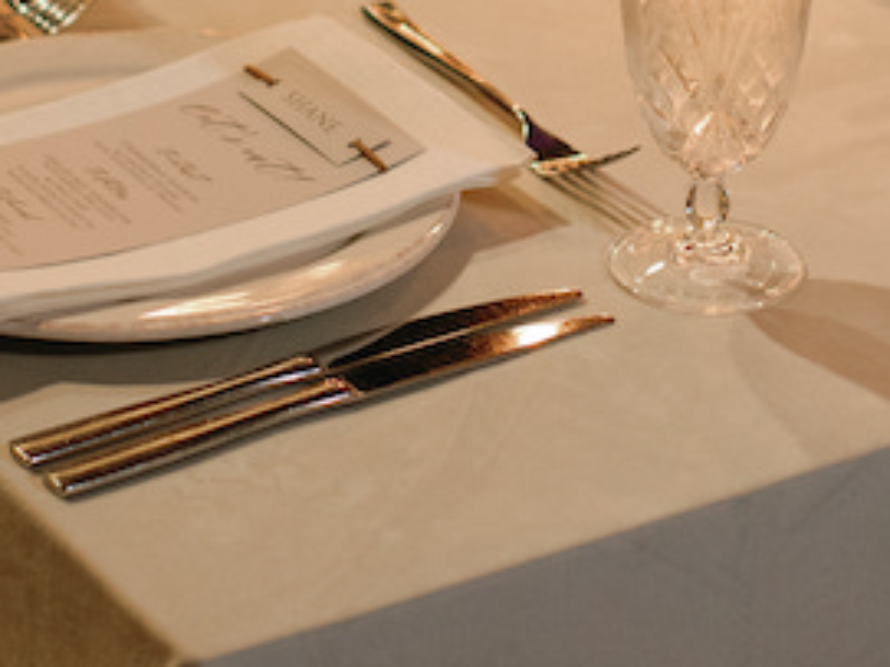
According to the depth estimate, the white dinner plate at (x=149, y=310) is 1.51 m from the camera.
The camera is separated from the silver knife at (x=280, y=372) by 1.50 m.
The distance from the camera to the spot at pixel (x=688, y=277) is 1.56 m.
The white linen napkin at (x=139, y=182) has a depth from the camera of 1.57 m.
